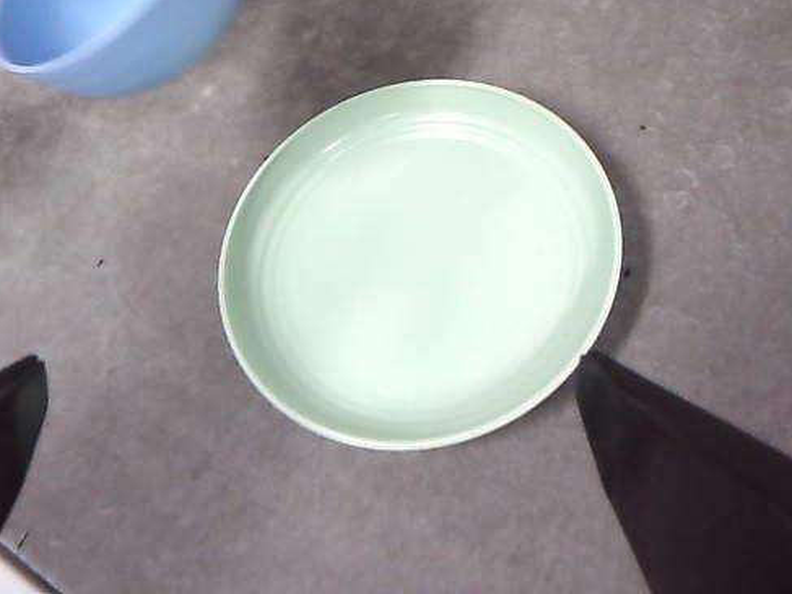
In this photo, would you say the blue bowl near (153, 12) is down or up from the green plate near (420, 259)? up
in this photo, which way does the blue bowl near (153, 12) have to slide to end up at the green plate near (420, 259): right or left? right
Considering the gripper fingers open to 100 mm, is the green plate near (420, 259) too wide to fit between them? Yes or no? yes
